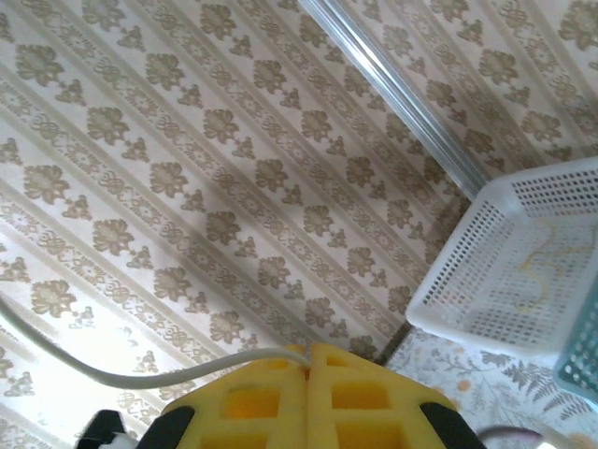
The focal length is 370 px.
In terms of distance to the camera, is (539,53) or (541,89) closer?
(539,53)

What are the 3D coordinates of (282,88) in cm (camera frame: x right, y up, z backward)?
(-3.8, 27.2, -73.0)

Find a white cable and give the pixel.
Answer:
(140,381)

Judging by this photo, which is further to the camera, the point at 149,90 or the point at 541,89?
the point at 149,90

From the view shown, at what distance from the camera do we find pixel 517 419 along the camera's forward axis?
0.48m

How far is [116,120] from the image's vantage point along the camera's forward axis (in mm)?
639

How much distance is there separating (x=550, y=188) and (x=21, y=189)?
2.960 feet

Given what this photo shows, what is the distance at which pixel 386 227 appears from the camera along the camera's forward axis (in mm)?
813

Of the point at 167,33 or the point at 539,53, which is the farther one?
the point at 167,33

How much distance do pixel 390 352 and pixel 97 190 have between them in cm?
68.5

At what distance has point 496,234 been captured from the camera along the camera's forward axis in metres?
0.71

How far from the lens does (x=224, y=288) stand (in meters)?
0.71

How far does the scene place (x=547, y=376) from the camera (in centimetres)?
49.1

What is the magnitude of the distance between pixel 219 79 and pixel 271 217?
28.1 centimetres

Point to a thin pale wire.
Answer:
(533, 267)

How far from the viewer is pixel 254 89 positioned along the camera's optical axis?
0.71 m

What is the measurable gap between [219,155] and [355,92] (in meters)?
0.32

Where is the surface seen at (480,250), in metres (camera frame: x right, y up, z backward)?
(0.341, -0.049, -0.692)

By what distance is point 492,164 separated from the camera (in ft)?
2.60
